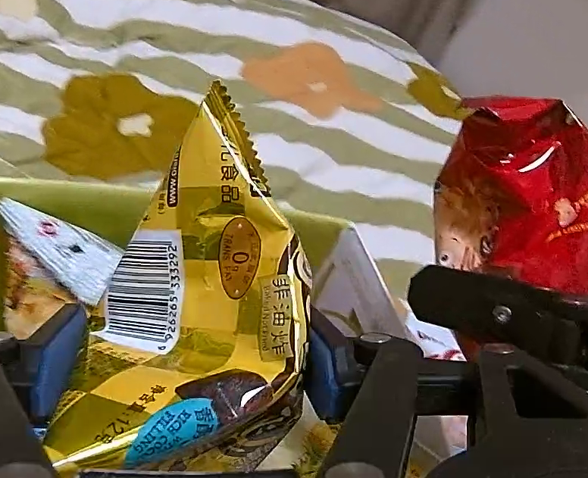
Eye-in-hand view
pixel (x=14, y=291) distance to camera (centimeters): 23.1
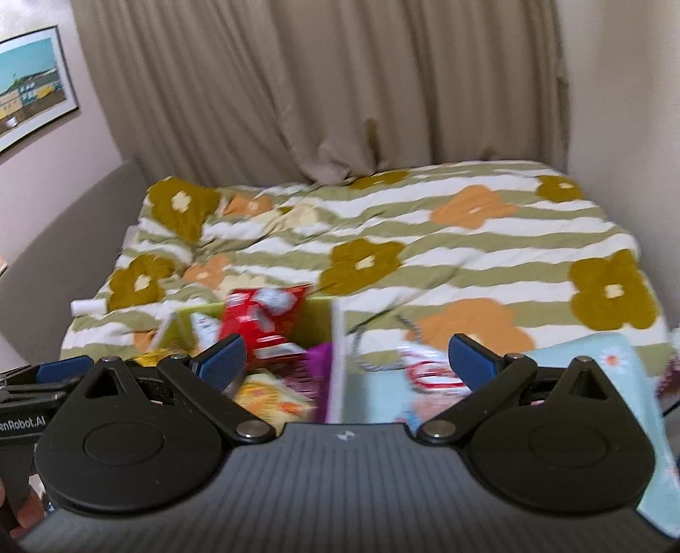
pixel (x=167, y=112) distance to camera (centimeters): 119.6
